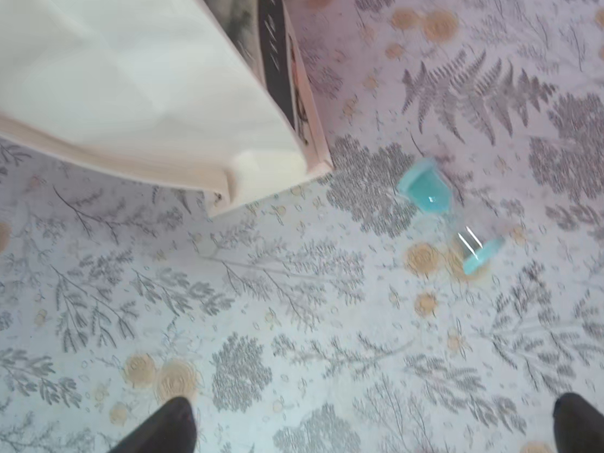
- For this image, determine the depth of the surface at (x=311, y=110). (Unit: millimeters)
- 391 millimeters
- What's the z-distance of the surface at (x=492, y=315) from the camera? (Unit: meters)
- 0.304 meters
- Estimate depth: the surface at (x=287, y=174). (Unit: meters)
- 0.378 meters
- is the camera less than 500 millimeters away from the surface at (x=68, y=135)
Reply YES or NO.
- YES
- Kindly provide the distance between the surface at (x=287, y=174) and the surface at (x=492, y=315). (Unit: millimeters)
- 233 millimeters
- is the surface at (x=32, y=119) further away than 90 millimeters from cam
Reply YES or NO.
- YES
